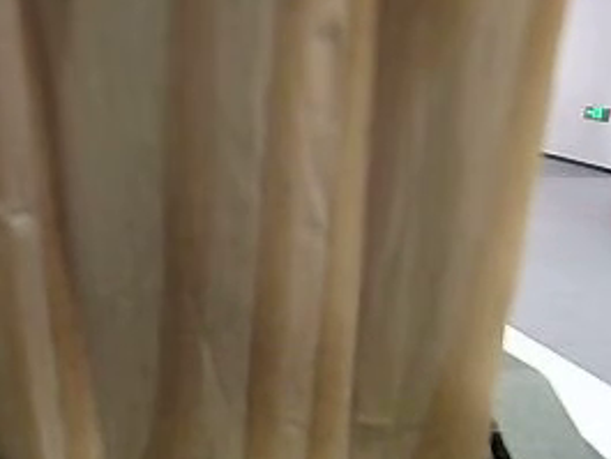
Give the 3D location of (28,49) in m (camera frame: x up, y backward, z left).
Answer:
(0.014, -0.054, 0.022)

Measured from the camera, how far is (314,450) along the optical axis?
61 millimetres

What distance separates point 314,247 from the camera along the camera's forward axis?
5.8 centimetres

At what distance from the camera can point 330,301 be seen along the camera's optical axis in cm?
5.9

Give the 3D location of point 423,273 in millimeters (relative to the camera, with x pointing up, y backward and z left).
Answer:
(-4, -59, -10)

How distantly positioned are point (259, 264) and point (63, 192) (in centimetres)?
1.7

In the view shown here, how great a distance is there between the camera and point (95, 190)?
56 mm

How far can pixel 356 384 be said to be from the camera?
0.060m

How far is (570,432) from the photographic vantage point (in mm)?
67

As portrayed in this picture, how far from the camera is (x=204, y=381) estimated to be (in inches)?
2.33

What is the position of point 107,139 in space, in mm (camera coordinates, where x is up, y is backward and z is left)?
(7, -56, 16)

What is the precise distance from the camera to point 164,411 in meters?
0.059

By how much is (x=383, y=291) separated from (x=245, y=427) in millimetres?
17

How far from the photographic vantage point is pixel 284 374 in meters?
0.059
